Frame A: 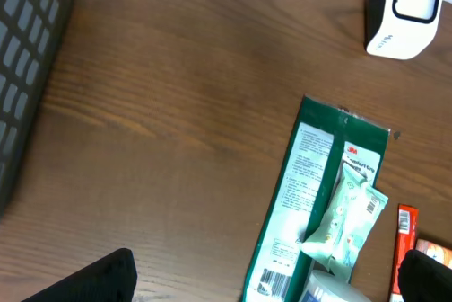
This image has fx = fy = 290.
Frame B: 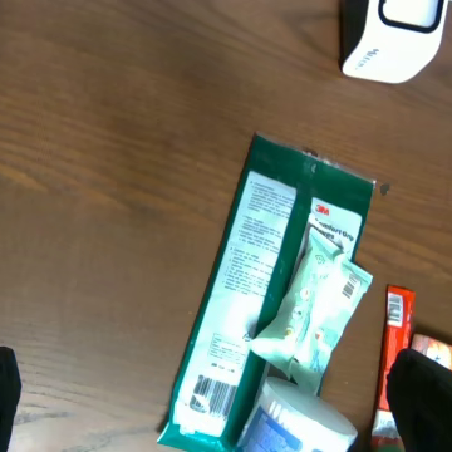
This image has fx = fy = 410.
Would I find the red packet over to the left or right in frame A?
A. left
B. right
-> B.
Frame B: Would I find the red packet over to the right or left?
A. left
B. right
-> B.
